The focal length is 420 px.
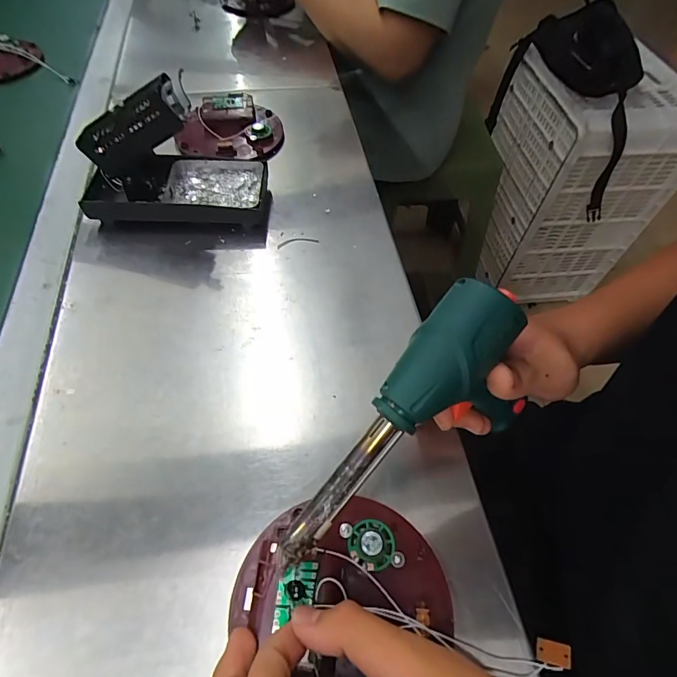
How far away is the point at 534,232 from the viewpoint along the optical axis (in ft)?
3.43

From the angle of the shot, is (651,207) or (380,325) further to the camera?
(651,207)

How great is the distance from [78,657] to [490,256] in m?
1.23

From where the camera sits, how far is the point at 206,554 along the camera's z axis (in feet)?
0.83

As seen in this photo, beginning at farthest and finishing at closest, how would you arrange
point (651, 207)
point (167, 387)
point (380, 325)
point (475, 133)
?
point (475, 133)
point (651, 207)
point (380, 325)
point (167, 387)

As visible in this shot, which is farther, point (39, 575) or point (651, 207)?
point (651, 207)

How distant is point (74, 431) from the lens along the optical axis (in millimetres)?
296

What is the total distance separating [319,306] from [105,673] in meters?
0.27

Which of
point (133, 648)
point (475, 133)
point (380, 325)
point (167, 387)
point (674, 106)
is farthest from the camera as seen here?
point (475, 133)

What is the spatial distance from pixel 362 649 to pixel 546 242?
1.10 meters

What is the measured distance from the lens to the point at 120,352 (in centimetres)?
33.0

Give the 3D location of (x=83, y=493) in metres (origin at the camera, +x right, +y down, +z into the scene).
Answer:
(-0.164, 0.100, 0.271)

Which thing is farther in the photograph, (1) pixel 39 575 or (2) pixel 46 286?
(2) pixel 46 286

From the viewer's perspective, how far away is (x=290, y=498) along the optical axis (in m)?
0.27

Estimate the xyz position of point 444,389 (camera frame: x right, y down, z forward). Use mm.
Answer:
(53, 25, 209)

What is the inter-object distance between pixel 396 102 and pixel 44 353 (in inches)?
25.58

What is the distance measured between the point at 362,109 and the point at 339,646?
0.82m

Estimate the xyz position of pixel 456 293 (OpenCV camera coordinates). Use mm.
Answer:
(62, -24, 222)

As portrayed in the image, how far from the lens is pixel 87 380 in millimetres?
317

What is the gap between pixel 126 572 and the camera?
24.6cm

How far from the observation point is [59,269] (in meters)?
0.37

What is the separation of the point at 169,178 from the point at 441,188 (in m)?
0.68

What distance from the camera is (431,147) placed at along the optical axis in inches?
33.10
